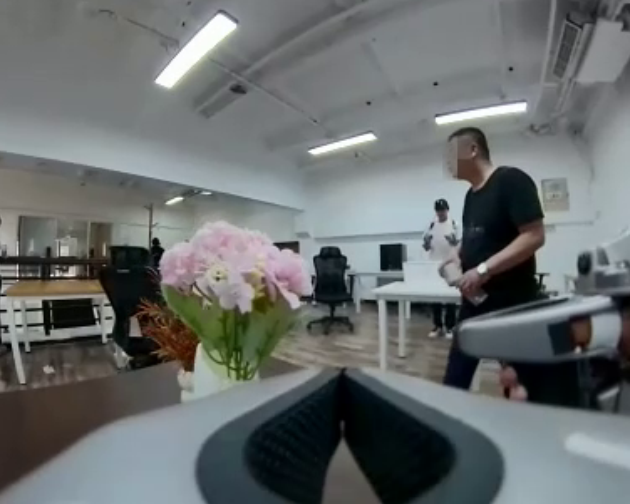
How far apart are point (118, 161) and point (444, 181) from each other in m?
4.97

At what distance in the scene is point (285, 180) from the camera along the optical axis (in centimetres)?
514.7

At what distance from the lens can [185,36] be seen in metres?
2.17

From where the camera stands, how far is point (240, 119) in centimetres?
393.9

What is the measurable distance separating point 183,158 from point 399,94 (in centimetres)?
329.2

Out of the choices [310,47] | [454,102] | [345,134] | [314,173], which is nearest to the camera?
[310,47]

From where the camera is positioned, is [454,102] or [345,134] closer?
[454,102]

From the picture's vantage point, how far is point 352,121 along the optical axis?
3842 mm

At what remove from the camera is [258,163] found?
15.058 feet

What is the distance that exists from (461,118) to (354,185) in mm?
2546

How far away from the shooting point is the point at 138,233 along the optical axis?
553.1 cm

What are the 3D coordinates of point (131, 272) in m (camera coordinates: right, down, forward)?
(-1.223, 0.141, 1.492)

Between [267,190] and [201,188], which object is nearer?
[201,188]

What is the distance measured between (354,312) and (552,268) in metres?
3.38

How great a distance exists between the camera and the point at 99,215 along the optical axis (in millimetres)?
4803

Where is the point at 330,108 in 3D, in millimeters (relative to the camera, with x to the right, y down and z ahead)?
(229, -2280, 3621)

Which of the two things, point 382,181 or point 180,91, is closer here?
point 180,91

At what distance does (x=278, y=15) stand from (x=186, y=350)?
3.13 meters

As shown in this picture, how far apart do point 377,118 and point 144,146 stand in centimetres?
348.9

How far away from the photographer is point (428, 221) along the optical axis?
4165mm

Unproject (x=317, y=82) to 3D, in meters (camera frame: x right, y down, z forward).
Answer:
(0.007, -2.327, 3.051)

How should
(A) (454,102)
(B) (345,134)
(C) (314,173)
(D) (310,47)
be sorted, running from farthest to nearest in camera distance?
(C) (314,173), (B) (345,134), (A) (454,102), (D) (310,47)

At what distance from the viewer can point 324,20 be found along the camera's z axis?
194.5 centimetres
